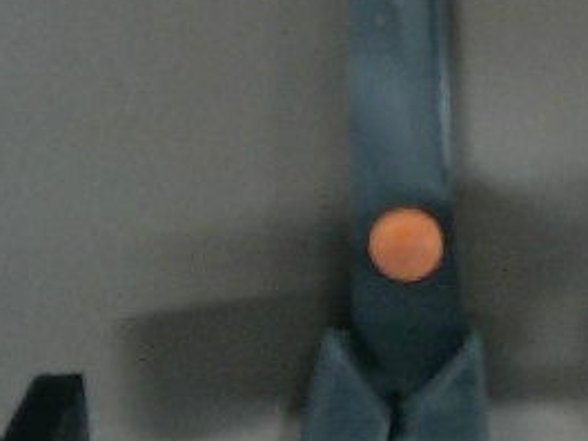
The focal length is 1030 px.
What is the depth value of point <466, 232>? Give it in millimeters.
approximately 153 millimeters

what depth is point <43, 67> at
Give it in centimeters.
approximately 14.3 centimeters

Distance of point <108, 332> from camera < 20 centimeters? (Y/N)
Y

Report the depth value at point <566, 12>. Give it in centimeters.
approximately 14.3 centimeters

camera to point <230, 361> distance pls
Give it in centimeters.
approximately 15.9 centimeters

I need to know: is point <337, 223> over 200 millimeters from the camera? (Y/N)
N

